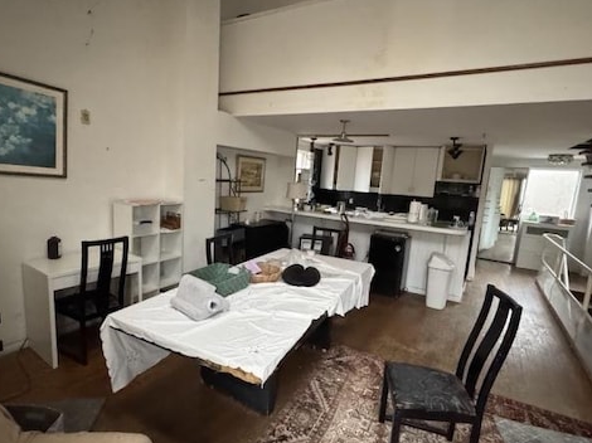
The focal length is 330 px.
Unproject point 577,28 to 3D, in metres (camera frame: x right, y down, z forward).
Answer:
(1.85, -1.27, 2.26)

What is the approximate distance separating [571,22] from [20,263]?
14.0 feet

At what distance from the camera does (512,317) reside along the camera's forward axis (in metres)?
1.57

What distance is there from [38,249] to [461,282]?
477cm

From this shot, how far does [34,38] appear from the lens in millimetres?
2381

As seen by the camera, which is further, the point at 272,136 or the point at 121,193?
the point at 272,136

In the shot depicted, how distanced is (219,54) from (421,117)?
2296mm

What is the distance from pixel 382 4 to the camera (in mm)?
2887

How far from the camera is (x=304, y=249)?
3405mm

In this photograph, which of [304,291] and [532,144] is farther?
[532,144]

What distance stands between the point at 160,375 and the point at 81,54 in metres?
2.62

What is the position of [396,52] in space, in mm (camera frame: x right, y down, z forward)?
(845, -1439, 2867)

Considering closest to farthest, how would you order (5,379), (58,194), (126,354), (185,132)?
(126,354)
(5,379)
(58,194)
(185,132)

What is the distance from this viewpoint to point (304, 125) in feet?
14.0

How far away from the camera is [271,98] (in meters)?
3.55

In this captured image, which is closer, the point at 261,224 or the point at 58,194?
the point at 58,194

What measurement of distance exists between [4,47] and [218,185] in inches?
93.6

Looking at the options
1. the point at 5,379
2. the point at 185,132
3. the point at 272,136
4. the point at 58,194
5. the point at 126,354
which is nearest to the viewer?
the point at 126,354

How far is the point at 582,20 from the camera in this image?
224cm

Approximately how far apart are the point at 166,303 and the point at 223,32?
327 centimetres

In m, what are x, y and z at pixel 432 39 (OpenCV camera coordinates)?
(1.09, -1.46, 2.72)

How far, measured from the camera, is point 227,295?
6.64ft

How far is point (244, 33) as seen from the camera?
3.65 meters
